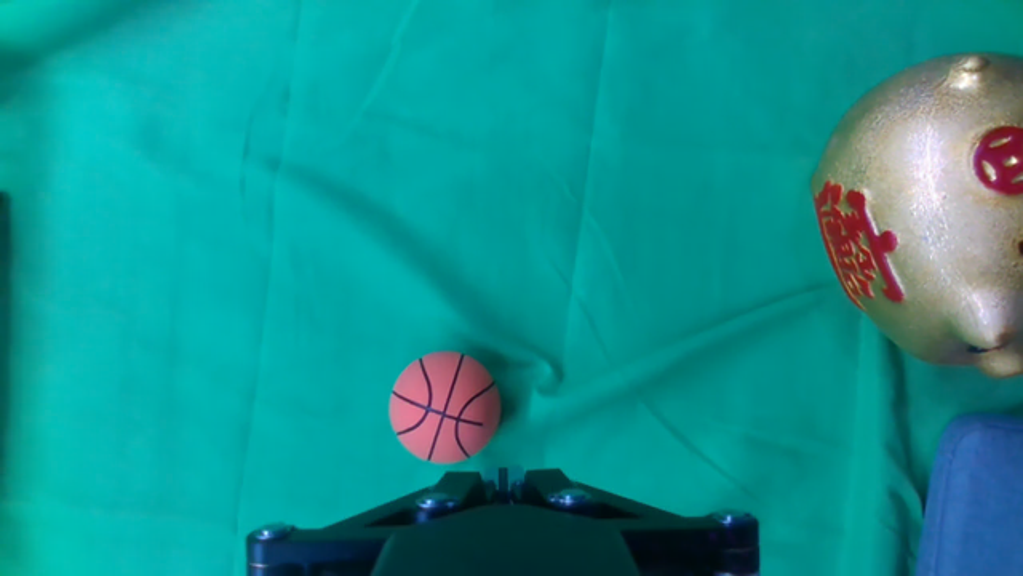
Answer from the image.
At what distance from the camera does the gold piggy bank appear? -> 313 mm
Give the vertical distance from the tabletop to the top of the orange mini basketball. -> 54 mm
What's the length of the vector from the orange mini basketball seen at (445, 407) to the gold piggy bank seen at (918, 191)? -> 238 mm
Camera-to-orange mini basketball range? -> 363 mm
